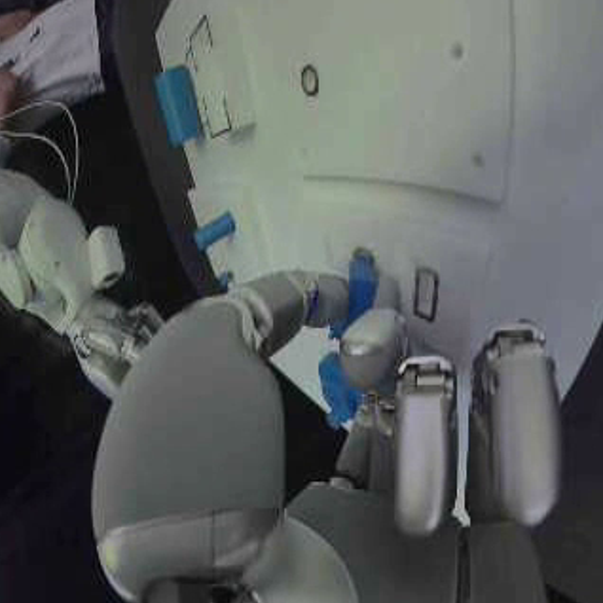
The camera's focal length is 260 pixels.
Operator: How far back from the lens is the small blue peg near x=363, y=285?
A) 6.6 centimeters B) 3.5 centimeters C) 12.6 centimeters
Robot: C)
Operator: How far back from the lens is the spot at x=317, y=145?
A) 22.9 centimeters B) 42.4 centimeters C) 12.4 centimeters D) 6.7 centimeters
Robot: C)
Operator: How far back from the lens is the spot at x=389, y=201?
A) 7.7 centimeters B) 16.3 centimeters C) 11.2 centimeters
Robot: C)
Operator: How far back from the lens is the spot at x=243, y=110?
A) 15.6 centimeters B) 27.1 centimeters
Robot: A)
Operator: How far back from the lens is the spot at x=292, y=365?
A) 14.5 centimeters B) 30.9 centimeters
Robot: B)
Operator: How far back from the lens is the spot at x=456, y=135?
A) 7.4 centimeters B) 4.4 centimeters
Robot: A)
